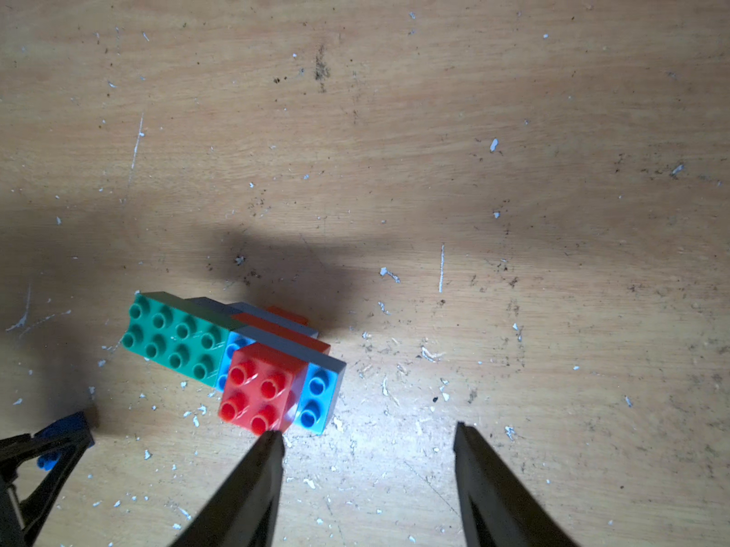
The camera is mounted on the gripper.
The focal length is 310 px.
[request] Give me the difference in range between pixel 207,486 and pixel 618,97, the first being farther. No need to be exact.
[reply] By about 5 centimeters.
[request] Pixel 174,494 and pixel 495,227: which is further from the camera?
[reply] Pixel 174,494 is deeper.
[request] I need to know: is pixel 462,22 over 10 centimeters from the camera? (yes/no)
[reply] yes
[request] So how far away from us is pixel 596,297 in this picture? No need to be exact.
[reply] Around 20 centimeters.
